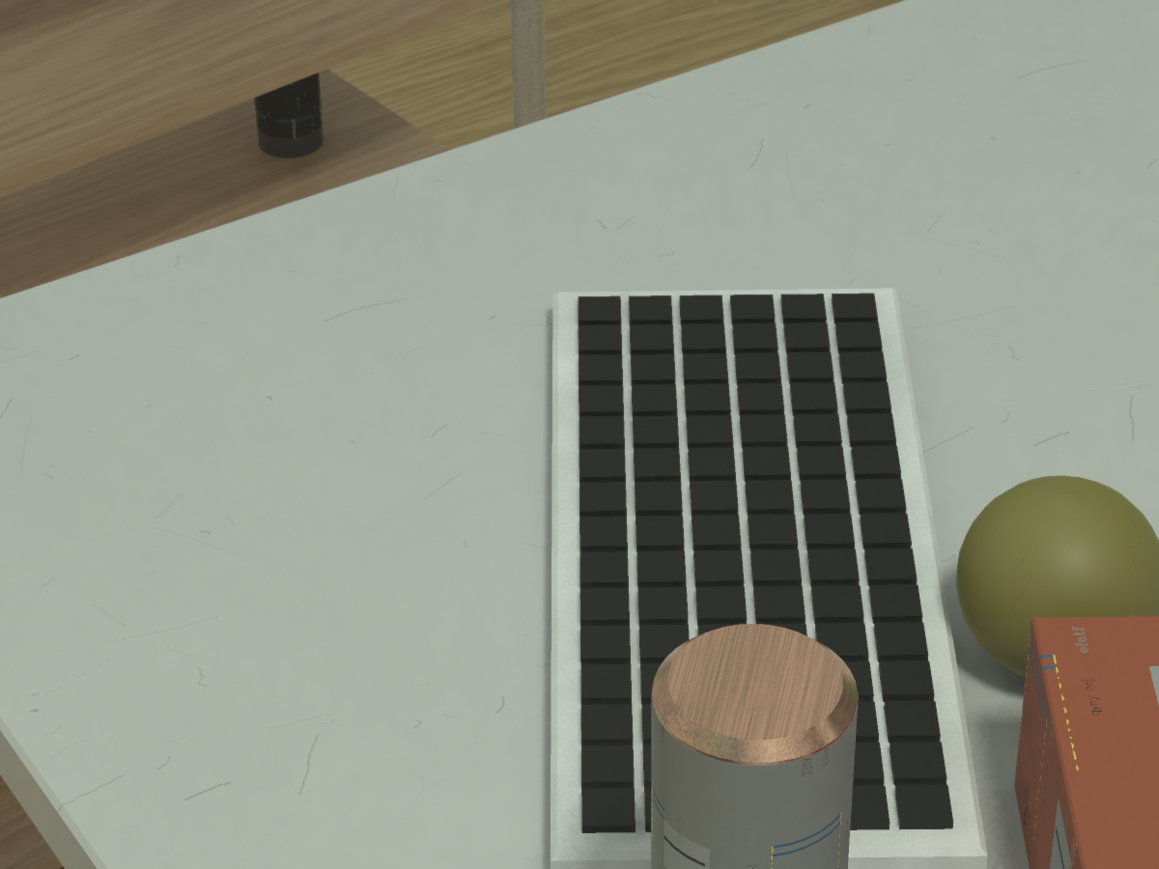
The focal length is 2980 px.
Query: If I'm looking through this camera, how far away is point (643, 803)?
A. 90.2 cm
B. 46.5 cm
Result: A
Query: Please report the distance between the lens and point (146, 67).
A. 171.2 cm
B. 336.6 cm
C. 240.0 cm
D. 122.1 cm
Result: A
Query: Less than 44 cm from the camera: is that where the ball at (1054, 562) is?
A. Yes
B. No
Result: B
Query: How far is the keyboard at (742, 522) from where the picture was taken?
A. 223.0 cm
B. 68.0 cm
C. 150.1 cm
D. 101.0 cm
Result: D
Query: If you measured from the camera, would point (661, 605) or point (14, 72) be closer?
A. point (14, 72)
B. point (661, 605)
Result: B
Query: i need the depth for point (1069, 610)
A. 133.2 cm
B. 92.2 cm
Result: B
